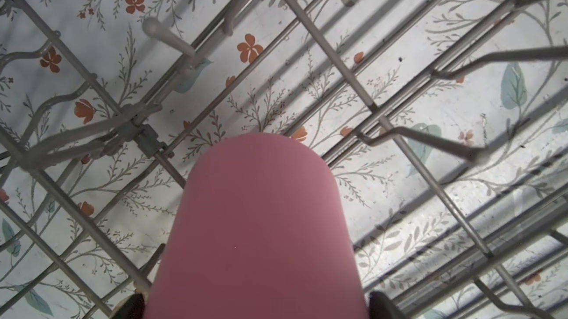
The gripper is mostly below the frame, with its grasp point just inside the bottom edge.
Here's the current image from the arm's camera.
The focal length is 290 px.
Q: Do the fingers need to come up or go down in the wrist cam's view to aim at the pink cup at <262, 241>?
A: up
